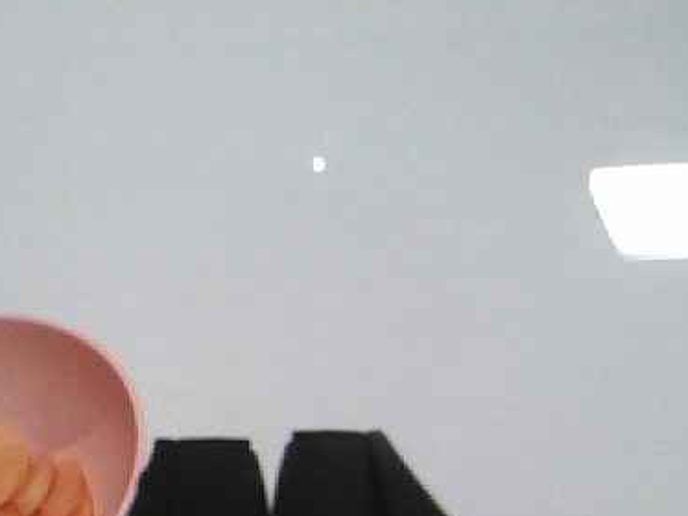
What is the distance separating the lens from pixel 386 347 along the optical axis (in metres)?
0.394

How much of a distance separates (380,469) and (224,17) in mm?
555

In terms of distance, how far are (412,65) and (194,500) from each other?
19.61 inches

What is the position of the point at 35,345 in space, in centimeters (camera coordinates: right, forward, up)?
(-11.5, 32.9, -3.3)

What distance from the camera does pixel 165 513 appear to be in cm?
9.4

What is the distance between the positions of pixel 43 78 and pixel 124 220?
6.40 inches

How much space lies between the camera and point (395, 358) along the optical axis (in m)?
0.388

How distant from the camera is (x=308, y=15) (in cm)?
62.0

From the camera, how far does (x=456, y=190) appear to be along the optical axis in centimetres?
47.5

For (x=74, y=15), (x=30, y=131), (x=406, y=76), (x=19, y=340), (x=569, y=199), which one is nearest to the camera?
(x=19, y=340)

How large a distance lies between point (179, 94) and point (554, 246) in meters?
0.244

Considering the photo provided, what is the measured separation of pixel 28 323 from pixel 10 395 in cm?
3.2

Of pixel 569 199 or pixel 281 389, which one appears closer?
pixel 281 389

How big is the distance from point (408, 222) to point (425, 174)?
0.041 meters

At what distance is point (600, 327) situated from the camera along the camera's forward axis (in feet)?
1.326

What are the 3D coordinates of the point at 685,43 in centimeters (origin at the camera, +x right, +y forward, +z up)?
(20.6, 58.1, 13.1)

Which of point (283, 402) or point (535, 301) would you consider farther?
point (535, 301)

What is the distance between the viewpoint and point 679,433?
1.188ft

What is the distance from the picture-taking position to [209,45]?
1.942 feet

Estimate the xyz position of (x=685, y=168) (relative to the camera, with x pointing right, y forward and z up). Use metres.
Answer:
(0.172, 0.487, 0.046)

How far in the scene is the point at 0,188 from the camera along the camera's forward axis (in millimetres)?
479

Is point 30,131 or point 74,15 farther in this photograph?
point 74,15

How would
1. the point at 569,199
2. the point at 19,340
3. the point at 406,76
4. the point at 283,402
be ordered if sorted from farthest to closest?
the point at 406,76, the point at 569,199, the point at 283,402, the point at 19,340
